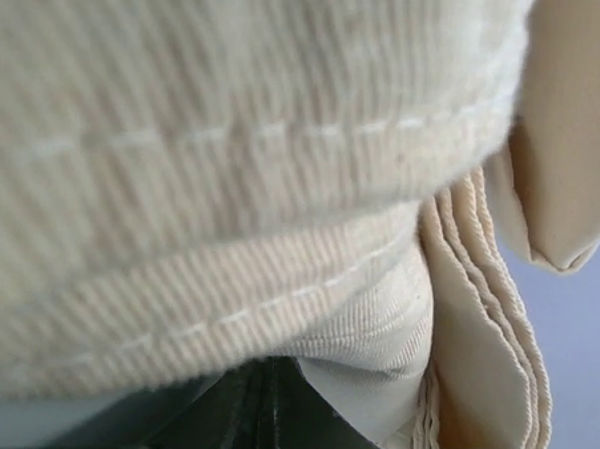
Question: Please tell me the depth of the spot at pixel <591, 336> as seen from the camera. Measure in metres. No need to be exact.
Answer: ~0.63 m

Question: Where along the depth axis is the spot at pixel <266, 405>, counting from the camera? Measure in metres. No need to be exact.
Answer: ~0.09 m

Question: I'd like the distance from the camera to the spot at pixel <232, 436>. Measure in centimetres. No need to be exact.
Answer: ~8 cm

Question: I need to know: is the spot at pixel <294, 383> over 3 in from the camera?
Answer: yep

